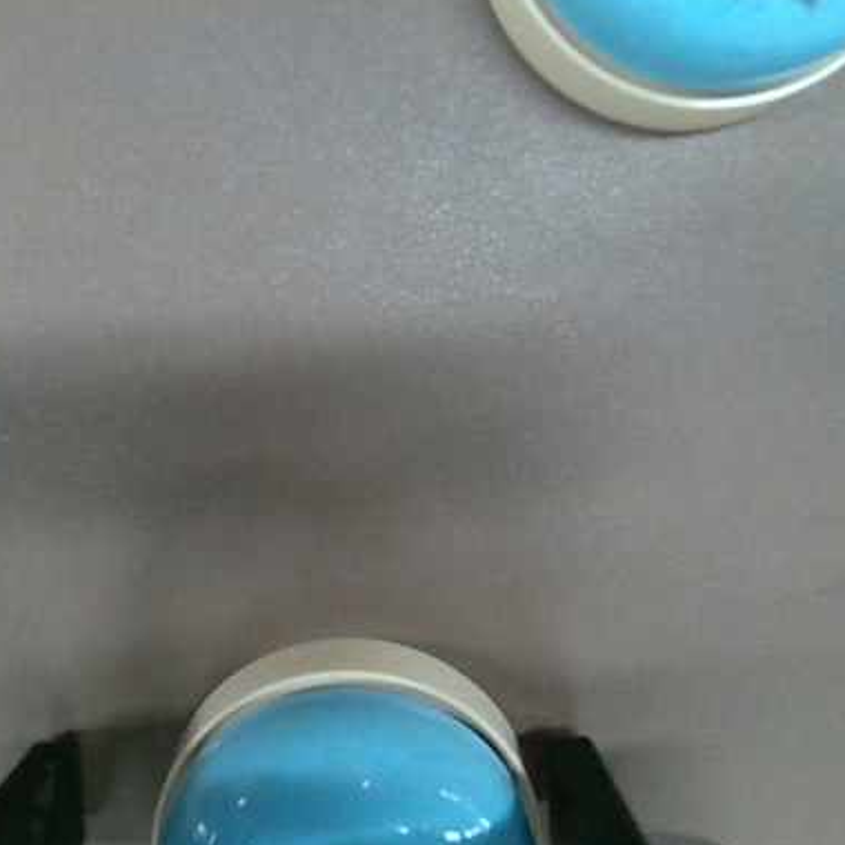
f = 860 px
How far is the bell at pixel x=345, y=832 from my fingertips?
A: 167mm B: 50mm C: 305mm D: 91mm
B
